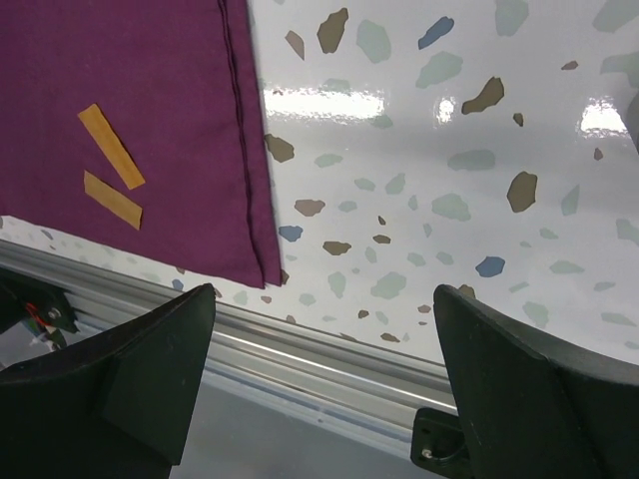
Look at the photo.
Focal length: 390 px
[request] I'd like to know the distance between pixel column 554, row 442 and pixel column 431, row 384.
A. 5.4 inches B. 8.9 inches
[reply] B
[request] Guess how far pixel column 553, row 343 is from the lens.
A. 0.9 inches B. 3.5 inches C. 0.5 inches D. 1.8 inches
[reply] B
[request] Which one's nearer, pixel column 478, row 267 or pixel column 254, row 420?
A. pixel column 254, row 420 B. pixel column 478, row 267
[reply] B
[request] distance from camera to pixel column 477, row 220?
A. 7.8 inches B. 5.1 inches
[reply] A
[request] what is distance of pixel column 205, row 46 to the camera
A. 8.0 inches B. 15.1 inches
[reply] A
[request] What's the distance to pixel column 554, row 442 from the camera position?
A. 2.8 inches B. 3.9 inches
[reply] A
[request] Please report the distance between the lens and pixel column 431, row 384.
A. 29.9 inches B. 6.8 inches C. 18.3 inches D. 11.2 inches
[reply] D
